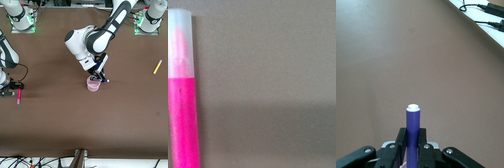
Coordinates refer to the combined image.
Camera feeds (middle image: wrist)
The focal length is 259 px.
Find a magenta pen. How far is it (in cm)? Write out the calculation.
Position in the image: (185, 156)
Endpoints: (170, 126), (197, 125)
Size in pixels = √((197 − 170)² + (126 − 125)²) = 27 px
Actual size ≈ 1.5 cm
Depth = focal length × actual size ÷ size in pixels = 259 × 1.5 ÷ 27 = 14.4 cm
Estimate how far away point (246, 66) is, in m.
0.145
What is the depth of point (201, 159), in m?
0.155
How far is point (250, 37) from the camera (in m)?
0.143
